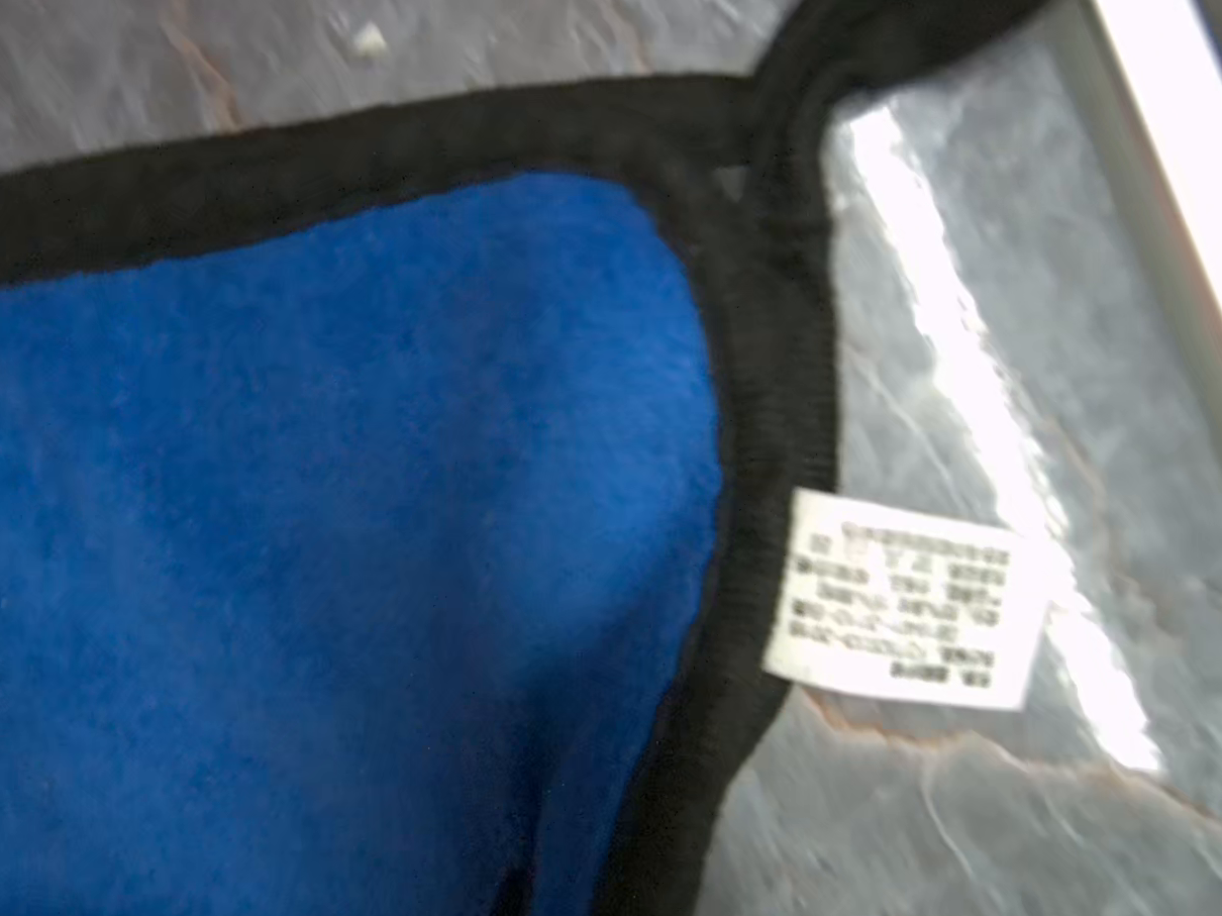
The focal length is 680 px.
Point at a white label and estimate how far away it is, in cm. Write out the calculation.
Position in the image: (903, 596)
Edges: (782, 582), (1041, 635)
Size in the image = √((1041 - 782)² + (635 - 582)²) = 264 px
Physical size ≈ 3.2 cm
Distance = focal length × physical size / size in the image = 680 × 3.2 / 264 = 8.2 cm
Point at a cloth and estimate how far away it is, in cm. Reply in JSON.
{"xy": [199, 542], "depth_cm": 10.2}
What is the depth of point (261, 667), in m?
0.101
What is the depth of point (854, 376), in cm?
8.6
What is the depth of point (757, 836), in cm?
9.2
